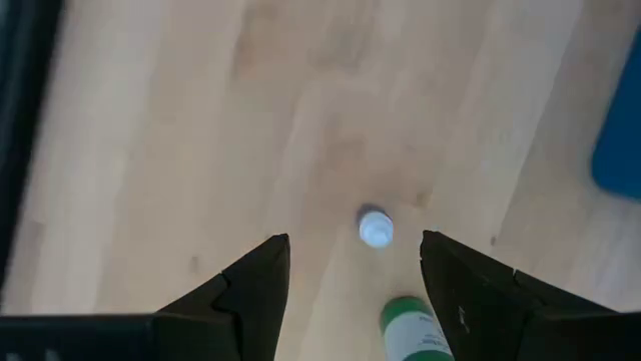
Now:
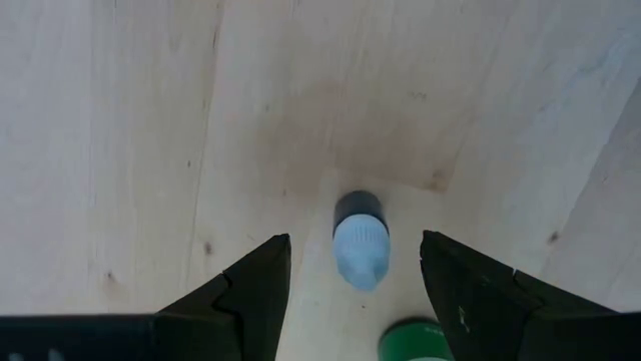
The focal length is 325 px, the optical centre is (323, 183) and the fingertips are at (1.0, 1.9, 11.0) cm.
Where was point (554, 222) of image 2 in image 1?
[493, 228]
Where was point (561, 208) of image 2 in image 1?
[496, 219]
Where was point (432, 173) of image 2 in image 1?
[416, 195]
